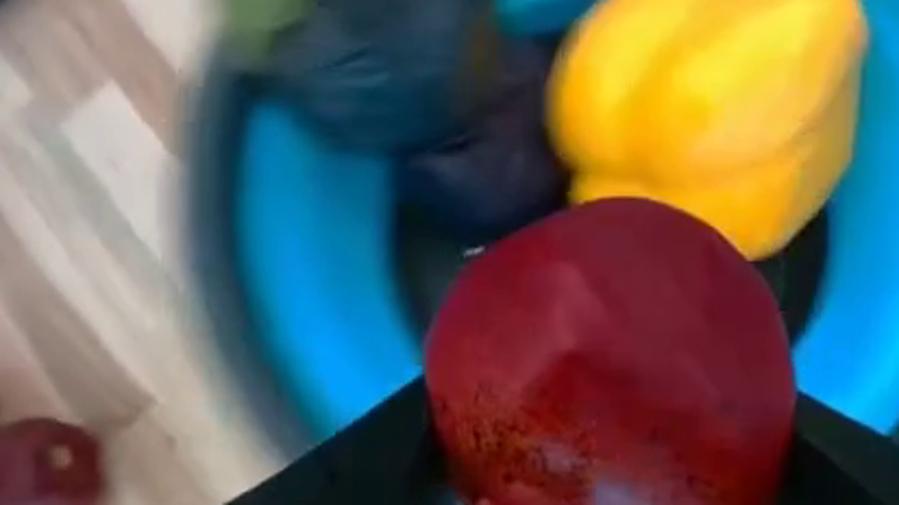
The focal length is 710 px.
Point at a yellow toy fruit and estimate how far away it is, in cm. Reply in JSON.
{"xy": [715, 85], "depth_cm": 15.2}
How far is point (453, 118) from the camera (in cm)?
16.7
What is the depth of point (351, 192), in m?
0.199
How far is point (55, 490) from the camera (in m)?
0.340
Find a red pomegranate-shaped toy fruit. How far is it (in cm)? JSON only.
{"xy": [608, 390], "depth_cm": 7.4}
